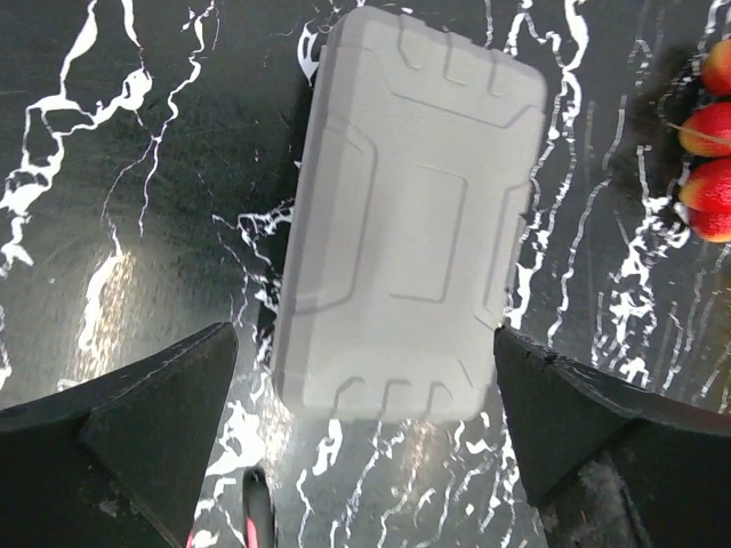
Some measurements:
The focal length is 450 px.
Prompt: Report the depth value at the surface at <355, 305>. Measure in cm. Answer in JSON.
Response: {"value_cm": 21.4}

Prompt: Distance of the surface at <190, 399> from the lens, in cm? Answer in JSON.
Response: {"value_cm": 11.3}

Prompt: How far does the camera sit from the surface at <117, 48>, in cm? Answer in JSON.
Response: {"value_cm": 20.9}

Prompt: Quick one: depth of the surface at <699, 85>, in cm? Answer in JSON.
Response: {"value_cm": 33.5}

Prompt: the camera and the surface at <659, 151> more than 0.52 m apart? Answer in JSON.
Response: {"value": false}

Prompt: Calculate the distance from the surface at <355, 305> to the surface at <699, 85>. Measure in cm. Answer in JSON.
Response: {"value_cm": 32.7}

